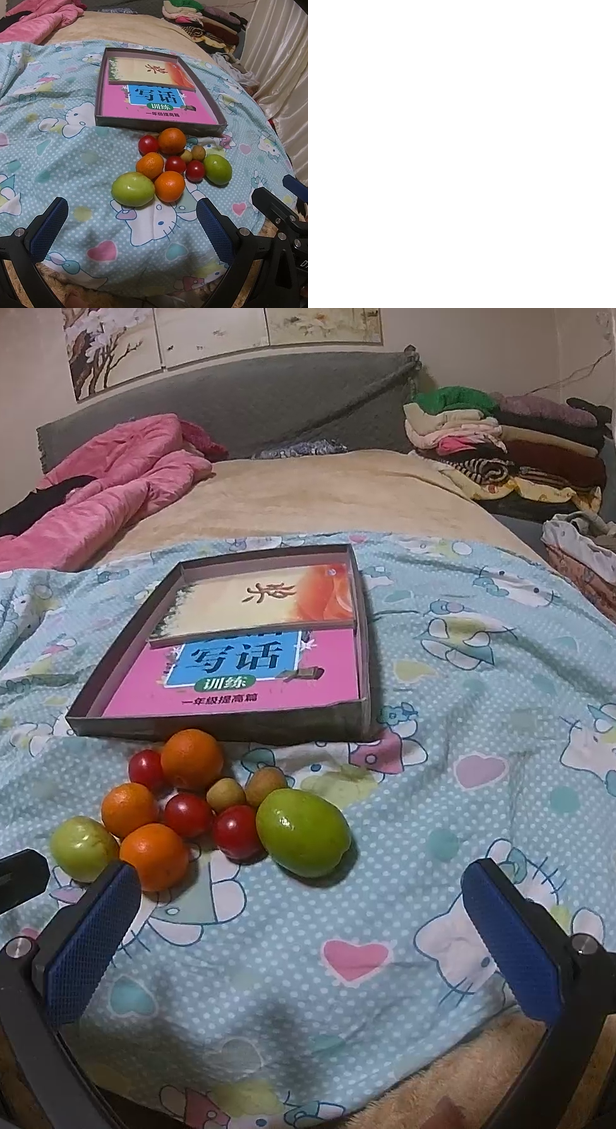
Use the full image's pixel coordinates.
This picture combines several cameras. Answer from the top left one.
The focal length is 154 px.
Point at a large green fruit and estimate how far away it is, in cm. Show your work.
Pixel: (133, 189)
Endpoints: (111, 188), (154, 188)
Size in the image = 154 − 111 = 43 px
Physical size ≈ 4.9 cm
Depth = focal length × physical size / size in the image = 154 × 4.9 / 43 = 17.5 cm
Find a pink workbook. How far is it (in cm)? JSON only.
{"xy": [162, 108], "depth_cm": 27.0}
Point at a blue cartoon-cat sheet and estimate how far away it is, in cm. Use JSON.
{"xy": [42, 143], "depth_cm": 19.4}
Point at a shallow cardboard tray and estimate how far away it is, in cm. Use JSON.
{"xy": [157, 127], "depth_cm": 22.0}
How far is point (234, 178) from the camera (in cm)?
21.9
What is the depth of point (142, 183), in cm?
16.9
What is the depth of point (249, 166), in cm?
24.1
